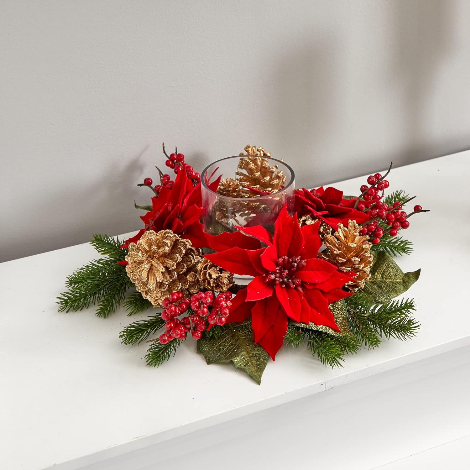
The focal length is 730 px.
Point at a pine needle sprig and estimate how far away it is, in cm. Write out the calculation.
Position in the image: (95, 287)
Edges: (58, 303), (126, 275)
Apparent size = √((126 - 58)² + (303 - 275)²) = 74 px
True size ≈ 10.0 cm
Distance from the camera = focal length · true size / apparent size = 730 · 10.0 / 74 = 98.6 cm
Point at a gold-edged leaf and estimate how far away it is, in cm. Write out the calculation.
Position in the image: (235, 349)
Edges: (203, 336), (266, 362)
Apparent size = √((266 - 203)² + (362 - 336)²) = 68 px
True size ≈ 8.2 cm
Distance from the camera = focal length · true size / apparent size = 730 · 8.2 / 68 = 88.0 cm
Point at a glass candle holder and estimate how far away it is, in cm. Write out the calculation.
Position in the image: (246, 206)
Edges: (202, 203), (294, 194)
Apparent size = √((294 - 202)² + (203 - 194)²) = 92 px
True size ≈ 11.4 cm
Distance from the camera = focal length · true size / apparent size = 730 · 11.4 / 92 = 90.5 cm
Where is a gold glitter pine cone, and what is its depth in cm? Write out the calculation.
Position in the image: (163, 265)
Edges: (127, 255), (197, 276)
Apparent size = √((197 - 127)² + (276 - 255)²) = 73 px
True size ≈ 8.9 cm
Distance from the camera = focal length · true size / apparent size = 730 · 8.9 / 73 = 89.0 cm
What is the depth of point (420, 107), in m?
1.228
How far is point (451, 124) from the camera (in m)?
1.271
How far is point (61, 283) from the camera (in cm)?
102.5
